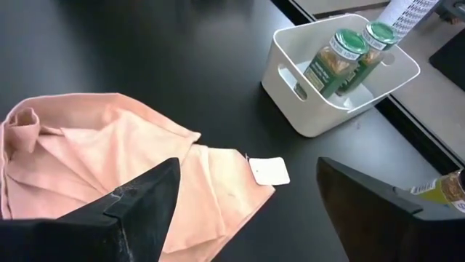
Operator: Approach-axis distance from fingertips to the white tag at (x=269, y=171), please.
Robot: About 15.7 cm
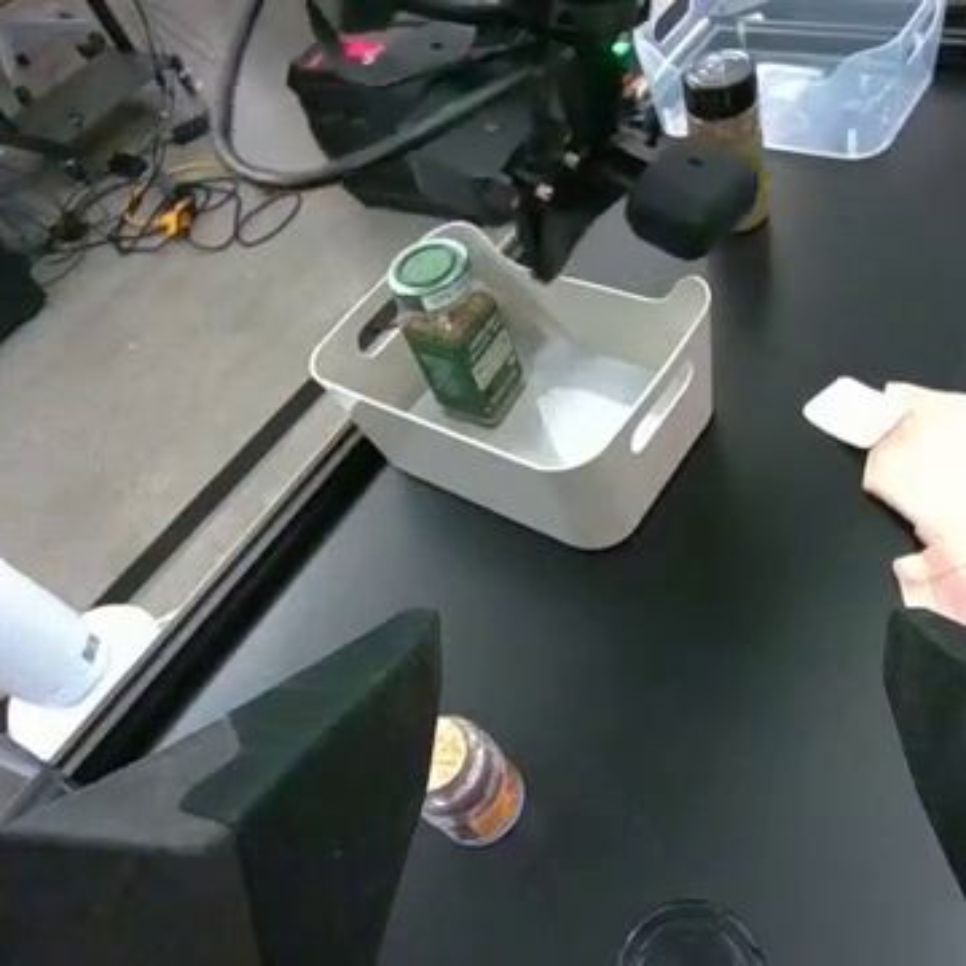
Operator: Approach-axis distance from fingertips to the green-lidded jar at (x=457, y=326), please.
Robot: About 37.0 cm
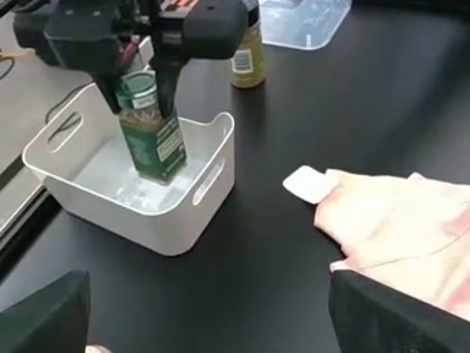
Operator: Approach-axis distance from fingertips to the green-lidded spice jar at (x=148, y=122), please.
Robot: About 33.0 cm
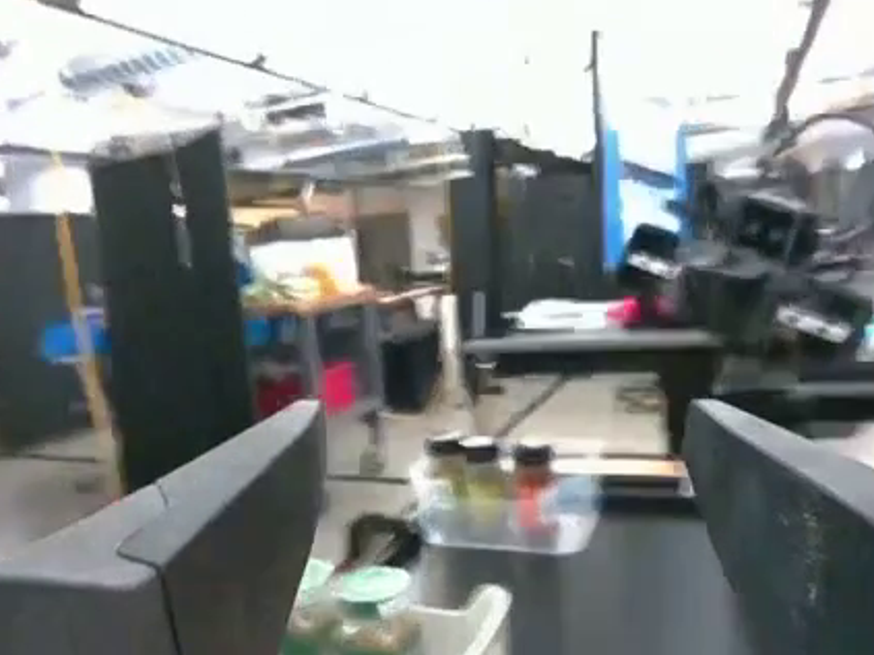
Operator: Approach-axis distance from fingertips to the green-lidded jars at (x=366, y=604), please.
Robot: About 22.9 cm
